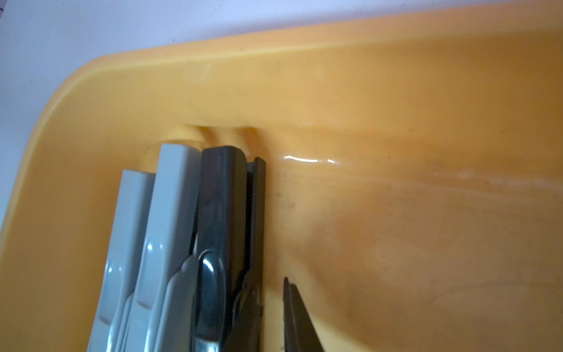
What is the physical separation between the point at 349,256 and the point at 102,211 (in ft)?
0.510

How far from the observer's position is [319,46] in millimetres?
66

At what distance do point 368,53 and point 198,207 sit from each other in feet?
0.317

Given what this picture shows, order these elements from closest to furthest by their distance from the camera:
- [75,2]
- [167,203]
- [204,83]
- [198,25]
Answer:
1. [204,83]
2. [167,203]
3. [198,25]
4. [75,2]

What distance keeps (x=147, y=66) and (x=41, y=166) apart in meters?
0.087

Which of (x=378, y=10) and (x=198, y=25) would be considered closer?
(x=378, y=10)

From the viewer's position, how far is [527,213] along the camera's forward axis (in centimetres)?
9.5

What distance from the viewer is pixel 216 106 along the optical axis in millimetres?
108

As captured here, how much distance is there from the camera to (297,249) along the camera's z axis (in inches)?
4.92

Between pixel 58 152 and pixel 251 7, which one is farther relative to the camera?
pixel 251 7

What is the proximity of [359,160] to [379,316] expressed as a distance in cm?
7.4

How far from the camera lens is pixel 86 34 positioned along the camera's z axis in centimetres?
23.8

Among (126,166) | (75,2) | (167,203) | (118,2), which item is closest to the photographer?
(167,203)

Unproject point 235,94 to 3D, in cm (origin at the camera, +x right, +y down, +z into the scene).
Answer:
(-2.1, -3.4, 9.5)

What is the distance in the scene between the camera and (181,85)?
0.318 ft

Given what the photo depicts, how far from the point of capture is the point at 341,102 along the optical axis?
8.4cm

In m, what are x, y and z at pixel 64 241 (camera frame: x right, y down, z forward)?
(-0.130, 0.037, 0.125)

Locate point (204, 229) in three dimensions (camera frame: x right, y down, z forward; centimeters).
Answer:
(-3.9, 2.5, 10.7)

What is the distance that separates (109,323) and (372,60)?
175mm

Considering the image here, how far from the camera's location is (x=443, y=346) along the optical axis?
98 millimetres

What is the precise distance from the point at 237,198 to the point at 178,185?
3.6cm

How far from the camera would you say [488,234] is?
0.098m

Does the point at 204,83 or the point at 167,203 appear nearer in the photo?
the point at 204,83
